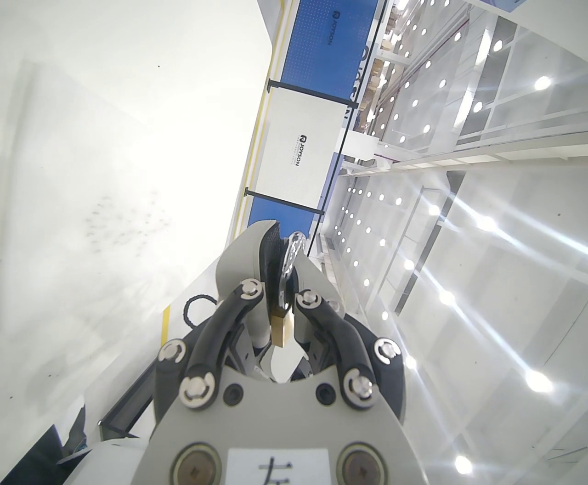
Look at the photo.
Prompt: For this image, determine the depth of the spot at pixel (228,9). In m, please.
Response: Somewhere near 0.298 m.

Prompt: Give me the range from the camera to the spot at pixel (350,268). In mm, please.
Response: Its depth is about 9703 mm.

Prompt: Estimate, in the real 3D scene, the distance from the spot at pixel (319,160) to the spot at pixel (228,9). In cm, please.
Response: My estimate is 286.6 cm.

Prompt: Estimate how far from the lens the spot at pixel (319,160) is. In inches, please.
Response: It's roughly 118.1 in from the lens.

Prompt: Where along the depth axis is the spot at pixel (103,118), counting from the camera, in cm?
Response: I'd say 18.2 cm.

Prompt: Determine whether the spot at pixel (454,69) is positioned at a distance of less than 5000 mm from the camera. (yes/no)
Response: No

